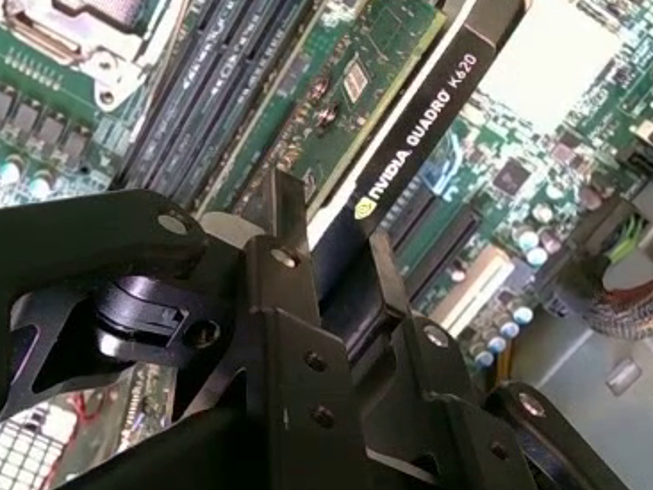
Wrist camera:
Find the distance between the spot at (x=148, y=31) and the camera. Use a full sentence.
The range from the camera to the spot at (x=148, y=31) is 25.2 cm.
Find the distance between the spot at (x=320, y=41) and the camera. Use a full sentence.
The distance between the lens and the spot at (x=320, y=41) is 26.2 cm.
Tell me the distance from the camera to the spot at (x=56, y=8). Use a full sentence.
The spot at (x=56, y=8) sits 24.7 cm from the camera.
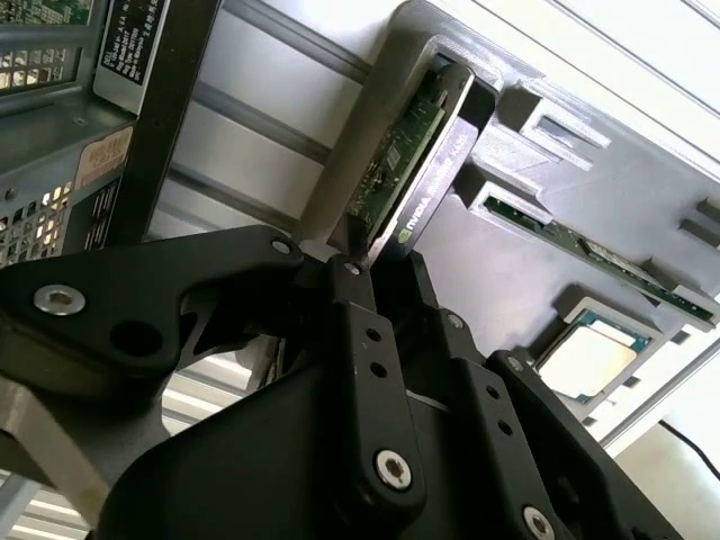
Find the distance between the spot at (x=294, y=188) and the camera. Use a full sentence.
The range from the camera to the spot at (x=294, y=188) is 21.2 cm.
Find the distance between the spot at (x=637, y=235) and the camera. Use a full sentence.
The distance between the lens and the spot at (x=637, y=235) is 21.8 cm.
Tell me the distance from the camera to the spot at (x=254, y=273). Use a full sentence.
The spot at (x=254, y=273) sits 10.0 cm from the camera.
